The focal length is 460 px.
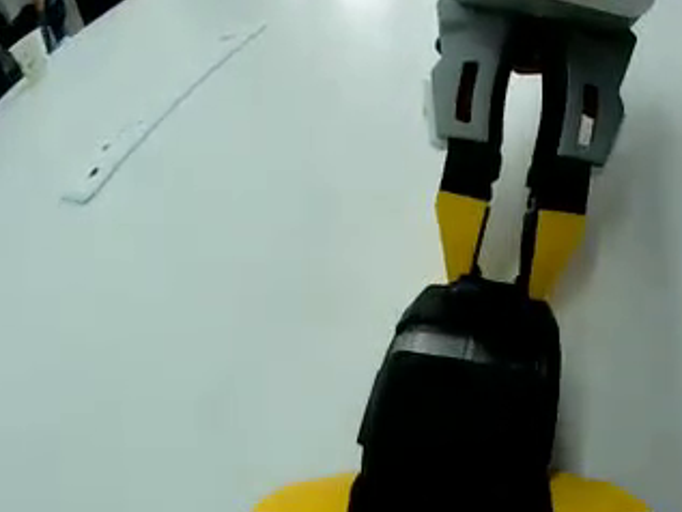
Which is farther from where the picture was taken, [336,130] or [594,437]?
[336,130]

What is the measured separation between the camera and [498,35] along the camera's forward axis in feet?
0.52

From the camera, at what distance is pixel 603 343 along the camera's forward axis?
7.03 inches

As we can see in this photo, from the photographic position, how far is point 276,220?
0.893 feet

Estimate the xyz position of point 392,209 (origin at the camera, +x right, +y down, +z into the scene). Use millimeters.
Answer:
(29, -26, 257)

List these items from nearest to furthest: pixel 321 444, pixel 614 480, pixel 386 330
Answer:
pixel 614 480 < pixel 321 444 < pixel 386 330

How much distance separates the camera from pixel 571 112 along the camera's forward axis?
164 millimetres

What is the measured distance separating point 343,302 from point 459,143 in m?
0.10

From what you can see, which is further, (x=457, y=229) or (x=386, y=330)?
(x=386, y=330)

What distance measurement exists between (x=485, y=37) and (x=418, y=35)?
0.28 m

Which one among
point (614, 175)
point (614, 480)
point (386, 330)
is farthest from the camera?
point (614, 175)

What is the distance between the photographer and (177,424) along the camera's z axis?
0.665 ft

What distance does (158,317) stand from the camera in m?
0.25

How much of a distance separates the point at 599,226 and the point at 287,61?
0.33 m

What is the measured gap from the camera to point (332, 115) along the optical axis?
13.15 inches

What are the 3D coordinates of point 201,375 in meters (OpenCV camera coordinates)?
(-0.073, 0.058, 0.217)

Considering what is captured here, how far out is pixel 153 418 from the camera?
20.8 centimetres

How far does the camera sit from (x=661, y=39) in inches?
13.81

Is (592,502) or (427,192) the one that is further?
(427,192)

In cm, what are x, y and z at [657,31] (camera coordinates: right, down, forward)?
(32.9, -25.9, 36.5)

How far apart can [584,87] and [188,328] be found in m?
0.23

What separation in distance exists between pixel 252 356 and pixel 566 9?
0.678ft

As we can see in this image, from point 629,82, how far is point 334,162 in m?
0.25
